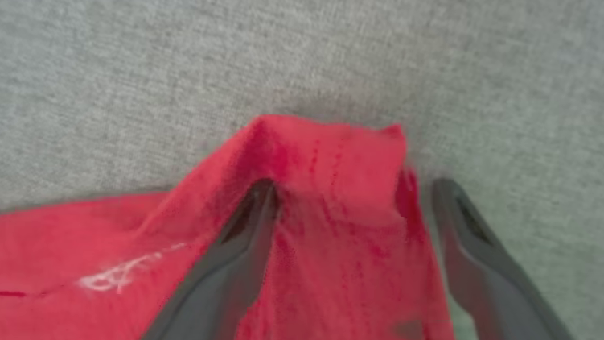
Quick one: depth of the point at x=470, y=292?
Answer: 7.6 centimetres
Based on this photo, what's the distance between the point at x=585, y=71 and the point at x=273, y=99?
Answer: 7.6 centimetres
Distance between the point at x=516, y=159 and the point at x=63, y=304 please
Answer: 12.3 centimetres
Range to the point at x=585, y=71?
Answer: 8.7 centimetres
